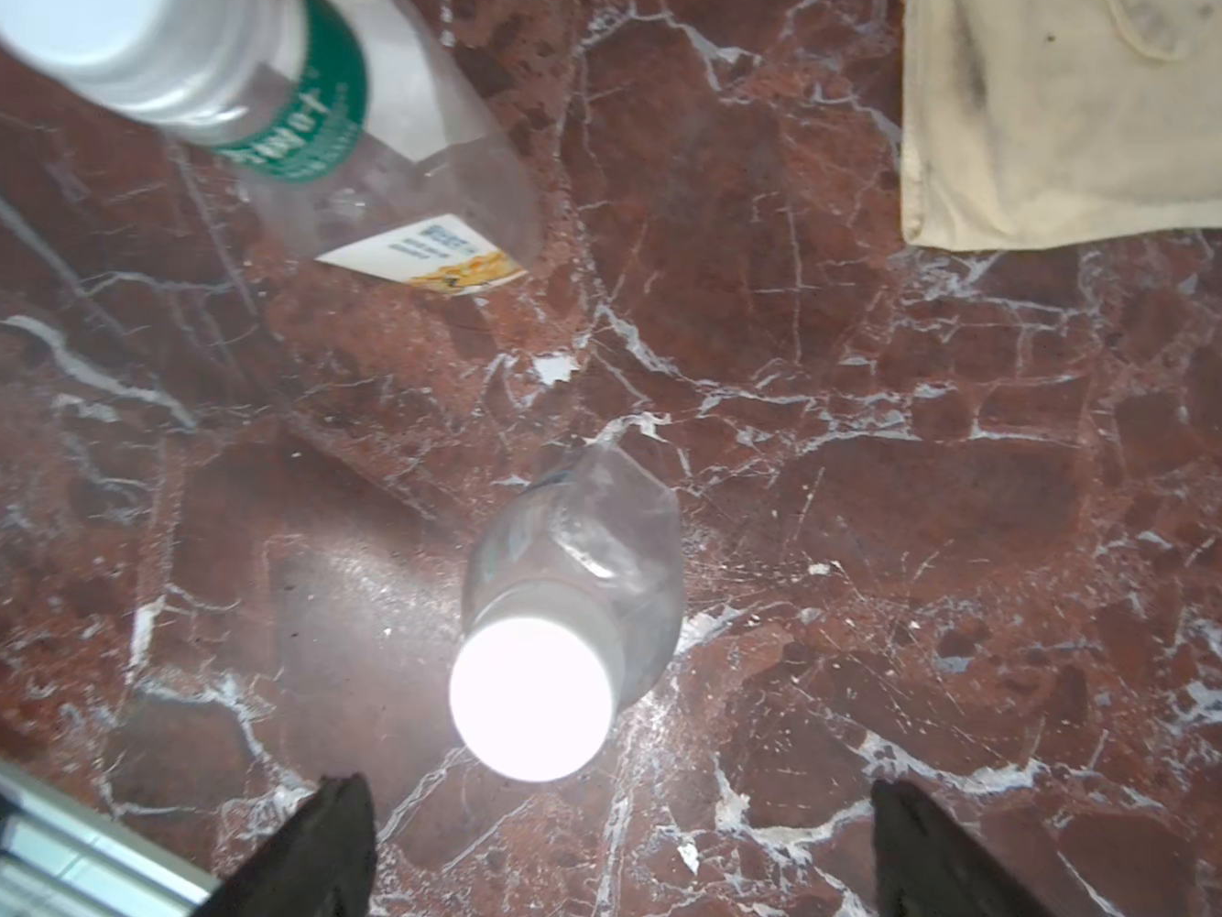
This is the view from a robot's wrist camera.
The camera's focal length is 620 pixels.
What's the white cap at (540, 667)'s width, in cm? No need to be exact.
4
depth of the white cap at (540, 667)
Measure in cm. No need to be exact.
14
